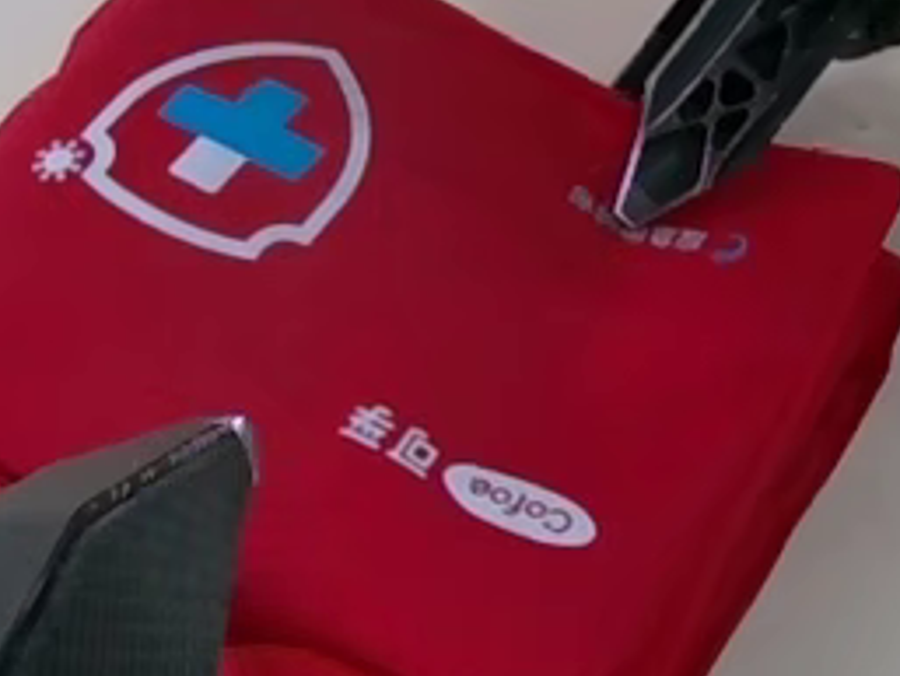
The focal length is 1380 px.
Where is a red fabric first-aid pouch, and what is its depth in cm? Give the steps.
Position in the image: (288, 197)
Opposite edges: (8, 118), (772, 567)
Size in pixels = sqrt((772 - 8)**2 + (567 - 118)**2) = 886 px
Actual size ~ 18.2 cm
Distance from the camera = focal length * actual size / size in pixels = 1380 * 18.2 / 886 = 28.3 cm
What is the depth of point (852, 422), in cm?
29.9
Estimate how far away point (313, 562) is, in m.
0.241
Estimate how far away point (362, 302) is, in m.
0.269
